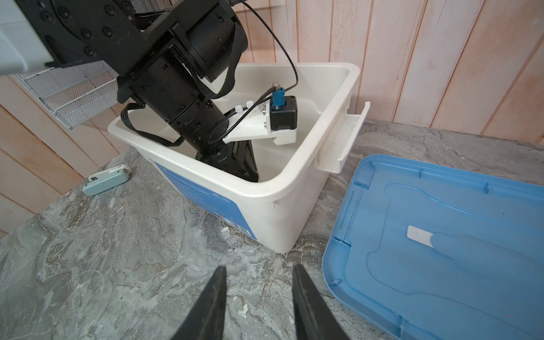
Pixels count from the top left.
What's the depth of point <329, 85> in this frame? Roughly is fine. Use a full sentence.
Answer: The camera sees point <329, 85> at a depth of 29 centimetres.
The worktop at pixel <147, 235> and point <466, 193>: which one is nearer to the camera? Use a full sentence.
Answer: In the depth comparison of the worktop at pixel <147, 235> and point <466, 193>, the closer one is point <466, 193>.
What is the distance between the camera and point <62, 281>? Roughly is fine. Use a full sentence.
Answer: The distance from the camera to point <62, 281> is 33 centimetres.
Along the viewing direction, how far away is point <481, 119>? Roughly is fine. Use a full sentence.
Answer: From where the picture was taken, point <481, 119> is about 33 centimetres away.
Tell which is farther away: point <94, 138> or point <432, 214>. Use a full sentence.
Answer: Seen from the camera, of point <94, 138> and point <432, 214> the further one is point <94, 138>.
What distance is point <165, 57> from the camera at? Roughly is fine. Use a full sentence.
Answer: The range from the camera to point <165, 57> is 18 centimetres.
